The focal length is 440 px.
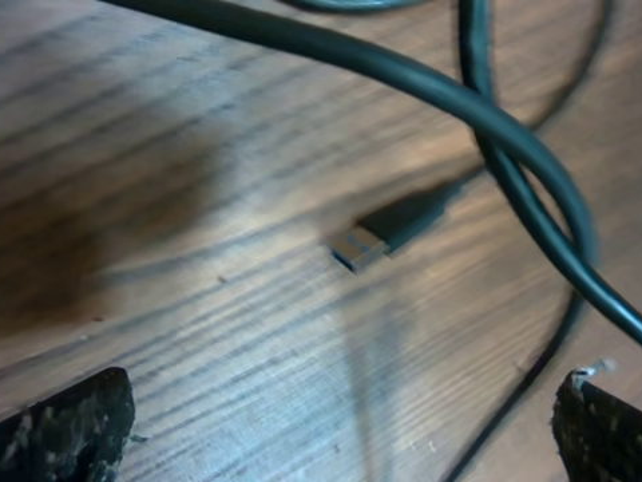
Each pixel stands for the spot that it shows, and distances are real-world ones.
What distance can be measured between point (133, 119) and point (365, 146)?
6.5cm

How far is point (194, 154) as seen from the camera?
118mm

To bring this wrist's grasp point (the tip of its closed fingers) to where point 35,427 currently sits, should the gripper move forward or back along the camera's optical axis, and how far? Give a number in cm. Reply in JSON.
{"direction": "back", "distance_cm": 2.6}

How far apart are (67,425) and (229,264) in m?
0.059

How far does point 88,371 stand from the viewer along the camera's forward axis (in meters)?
0.119

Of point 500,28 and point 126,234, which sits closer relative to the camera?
point 126,234

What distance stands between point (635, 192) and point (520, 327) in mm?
85

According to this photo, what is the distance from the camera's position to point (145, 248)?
11.8 cm

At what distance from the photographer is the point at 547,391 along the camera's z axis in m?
0.192

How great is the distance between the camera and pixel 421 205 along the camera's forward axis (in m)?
0.147

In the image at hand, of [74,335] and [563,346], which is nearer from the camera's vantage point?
[74,335]

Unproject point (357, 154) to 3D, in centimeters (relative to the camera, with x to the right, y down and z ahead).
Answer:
(1.2, -2.7, 13.5)

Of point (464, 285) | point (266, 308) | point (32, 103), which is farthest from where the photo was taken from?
point (464, 285)

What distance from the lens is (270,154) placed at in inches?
4.91

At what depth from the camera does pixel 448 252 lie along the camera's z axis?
0.155 metres

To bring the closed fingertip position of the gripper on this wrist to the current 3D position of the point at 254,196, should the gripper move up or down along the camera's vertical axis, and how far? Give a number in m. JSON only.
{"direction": "up", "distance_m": 0.047}

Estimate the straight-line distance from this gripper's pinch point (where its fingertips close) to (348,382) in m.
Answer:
0.057

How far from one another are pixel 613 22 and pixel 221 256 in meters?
0.174

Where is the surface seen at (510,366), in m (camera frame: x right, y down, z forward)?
(0.080, 0.053, 0.179)

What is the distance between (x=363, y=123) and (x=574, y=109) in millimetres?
94

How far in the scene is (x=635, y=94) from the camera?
0.576 feet

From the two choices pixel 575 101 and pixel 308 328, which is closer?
pixel 308 328

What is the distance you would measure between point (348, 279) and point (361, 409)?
50 mm

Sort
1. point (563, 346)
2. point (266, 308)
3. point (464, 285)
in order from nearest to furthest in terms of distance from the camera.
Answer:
point (266, 308), point (464, 285), point (563, 346)

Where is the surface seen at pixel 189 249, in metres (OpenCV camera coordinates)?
(-0.036, 0.002, 0.122)

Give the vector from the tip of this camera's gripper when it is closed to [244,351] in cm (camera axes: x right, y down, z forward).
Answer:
(-2.9, -0.1, 3.9)

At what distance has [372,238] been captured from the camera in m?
0.140
